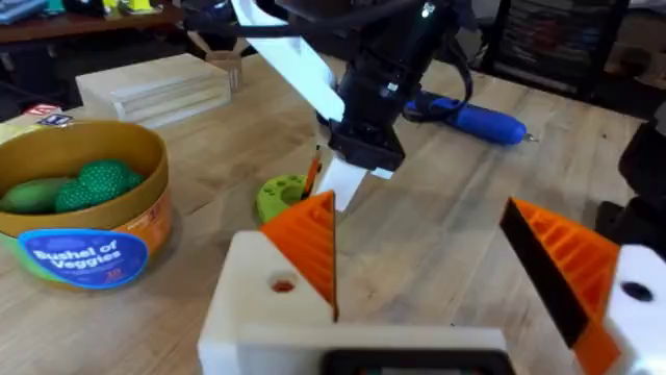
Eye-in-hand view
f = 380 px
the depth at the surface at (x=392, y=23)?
263 mm.
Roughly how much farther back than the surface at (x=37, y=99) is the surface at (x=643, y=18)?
442 mm.
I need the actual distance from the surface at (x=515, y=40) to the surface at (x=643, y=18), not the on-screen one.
613 mm.
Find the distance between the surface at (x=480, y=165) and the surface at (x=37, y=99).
1379 mm.
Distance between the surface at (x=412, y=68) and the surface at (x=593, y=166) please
459 mm.
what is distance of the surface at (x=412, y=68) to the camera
282 mm.
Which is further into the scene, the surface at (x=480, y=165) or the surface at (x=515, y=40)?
The surface at (x=515, y=40).
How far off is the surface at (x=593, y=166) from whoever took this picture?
582 mm.
